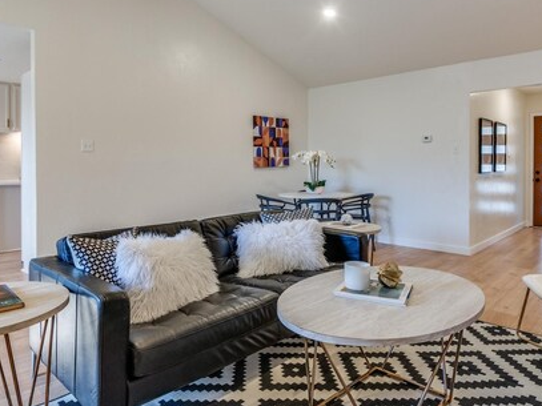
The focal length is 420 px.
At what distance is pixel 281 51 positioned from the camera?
534 cm

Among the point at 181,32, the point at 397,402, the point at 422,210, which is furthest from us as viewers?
the point at 422,210

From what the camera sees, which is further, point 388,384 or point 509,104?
point 509,104

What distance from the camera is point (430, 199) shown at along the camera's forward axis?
5.37m

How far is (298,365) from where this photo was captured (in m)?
2.44

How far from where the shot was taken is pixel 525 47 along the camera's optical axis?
4.40 meters

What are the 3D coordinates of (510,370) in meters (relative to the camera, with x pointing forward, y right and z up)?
(2.40, 1.32, -0.92)

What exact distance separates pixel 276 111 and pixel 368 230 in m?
3.04

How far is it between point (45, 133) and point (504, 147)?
5.96 m

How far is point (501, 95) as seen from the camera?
596 cm

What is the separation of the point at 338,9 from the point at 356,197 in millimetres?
2181

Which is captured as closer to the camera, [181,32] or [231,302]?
[231,302]

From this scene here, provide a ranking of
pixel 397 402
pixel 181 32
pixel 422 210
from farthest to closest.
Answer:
1. pixel 422 210
2. pixel 181 32
3. pixel 397 402

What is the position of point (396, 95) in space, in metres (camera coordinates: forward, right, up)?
(5.53, 1.66, 1.44)

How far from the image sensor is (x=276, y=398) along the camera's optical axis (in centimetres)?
211

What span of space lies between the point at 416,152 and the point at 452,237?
3.77 feet

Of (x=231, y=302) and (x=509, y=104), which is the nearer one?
(x=231, y=302)

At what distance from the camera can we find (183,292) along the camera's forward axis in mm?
2213

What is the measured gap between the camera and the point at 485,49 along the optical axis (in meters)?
4.58

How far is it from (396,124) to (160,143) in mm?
3117

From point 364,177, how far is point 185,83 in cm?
285

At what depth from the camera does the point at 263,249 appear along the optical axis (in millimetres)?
2806

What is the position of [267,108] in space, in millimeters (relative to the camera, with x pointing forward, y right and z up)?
(5574, -58, 1280)
